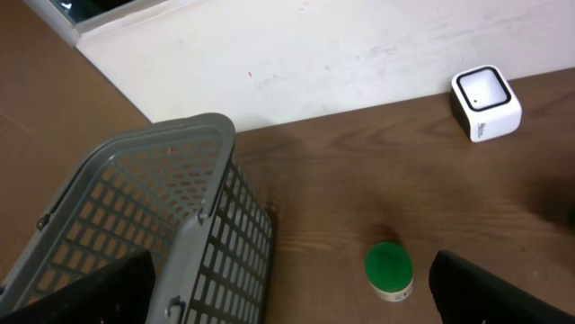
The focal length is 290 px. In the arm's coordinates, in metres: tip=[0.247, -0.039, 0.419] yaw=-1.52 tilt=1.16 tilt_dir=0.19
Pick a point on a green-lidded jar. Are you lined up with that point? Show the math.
Green-lidded jar: at (388, 260)
Where the gripper would land, going straight down: below the picture
Gap right in the picture ~ 0.038 m
Gap up in the picture ~ 0.119 m
Picture right, in the arm's axes = (cos(yaw), sin(yaw)) = (cos(-1.52), sin(-1.52)) = (0.051, -0.999)
Picture up, in the arm's axes = (-sin(yaw), cos(yaw)) = (0.999, 0.051)
Move = gap right * picture right + gap up * picture up = 0.038 * (0.051, -0.999) + 0.119 * (0.999, 0.051) = (0.121, -0.032) m
Goal = tip + move = (0.247, -0.039) + (0.121, -0.032) = (0.368, -0.071) m
Length of the move = sqrt(0.121**2 + (-0.032)**2) = 0.125 m
Lined up (within 0.02 m)? 0.125 >= 0.02, so no
